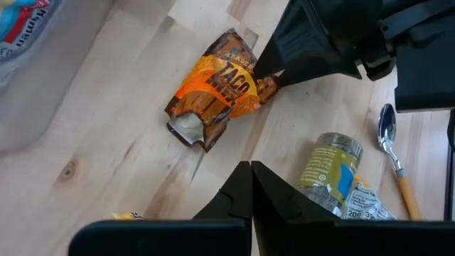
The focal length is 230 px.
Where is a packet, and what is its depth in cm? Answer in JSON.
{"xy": [216, 96], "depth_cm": 18.6}
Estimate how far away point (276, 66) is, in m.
0.190
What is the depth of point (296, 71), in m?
0.233
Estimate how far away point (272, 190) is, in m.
0.075
